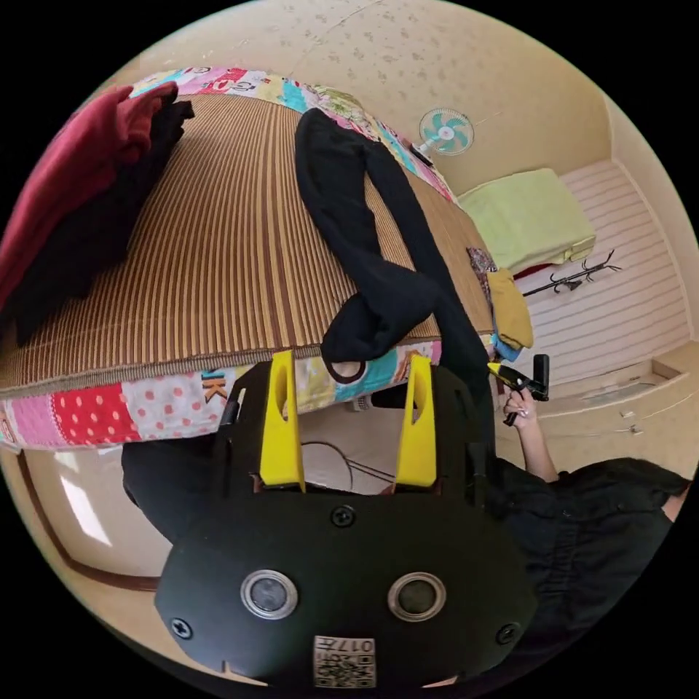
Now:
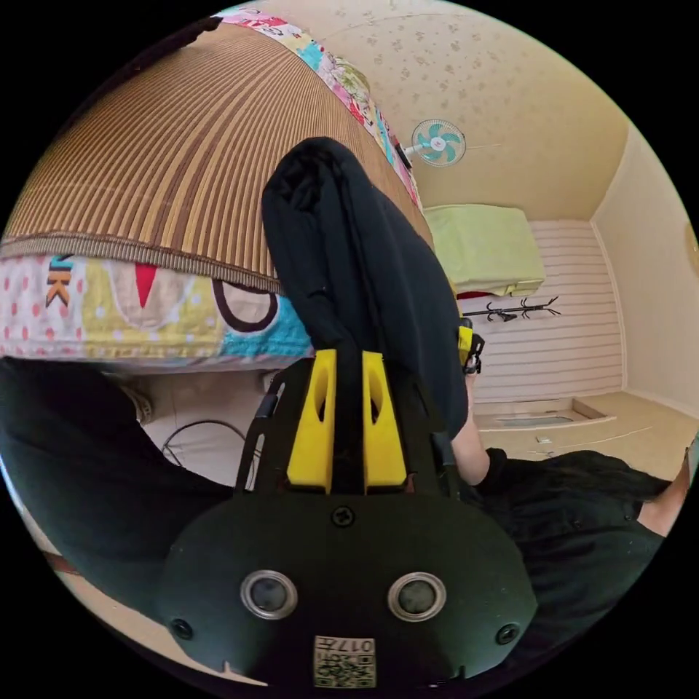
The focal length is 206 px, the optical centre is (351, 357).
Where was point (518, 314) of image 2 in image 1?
[582, 279]
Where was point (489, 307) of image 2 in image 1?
[553, 279]
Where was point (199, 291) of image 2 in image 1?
[315, 366]
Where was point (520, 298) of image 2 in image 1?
[581, 261]
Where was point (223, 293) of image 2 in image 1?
[330, 362]
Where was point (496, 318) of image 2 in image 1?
[562, 289]
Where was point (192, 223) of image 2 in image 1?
[297, 323]
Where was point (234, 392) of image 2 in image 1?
[329, 414]
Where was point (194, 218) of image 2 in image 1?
[296, 319]
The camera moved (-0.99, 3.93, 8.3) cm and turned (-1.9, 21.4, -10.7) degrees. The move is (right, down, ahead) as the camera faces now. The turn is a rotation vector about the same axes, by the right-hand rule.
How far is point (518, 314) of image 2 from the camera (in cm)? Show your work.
In image 1: (582, 279)
Lens distortion: too large to triangulate
Depth ≈ 177.7 cm
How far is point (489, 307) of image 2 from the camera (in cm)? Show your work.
In image 1: (553, 279)
Lens distortion: too large to triangulate
Depth ≈ 192.8 cm
